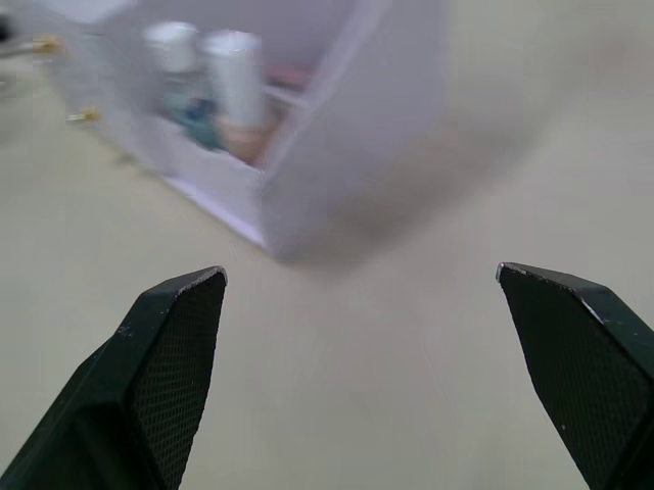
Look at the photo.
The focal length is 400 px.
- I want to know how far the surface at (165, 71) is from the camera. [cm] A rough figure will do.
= 25
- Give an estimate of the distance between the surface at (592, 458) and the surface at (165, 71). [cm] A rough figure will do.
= 28
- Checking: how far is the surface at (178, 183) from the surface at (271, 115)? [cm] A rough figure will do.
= 12
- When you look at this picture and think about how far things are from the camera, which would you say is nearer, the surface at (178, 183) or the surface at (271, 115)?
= surface at (271, 115)
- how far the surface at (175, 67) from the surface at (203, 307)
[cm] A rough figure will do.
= 21
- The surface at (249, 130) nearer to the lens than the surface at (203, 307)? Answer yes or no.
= No
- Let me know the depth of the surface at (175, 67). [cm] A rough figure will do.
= 24
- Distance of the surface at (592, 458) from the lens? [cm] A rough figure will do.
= 7
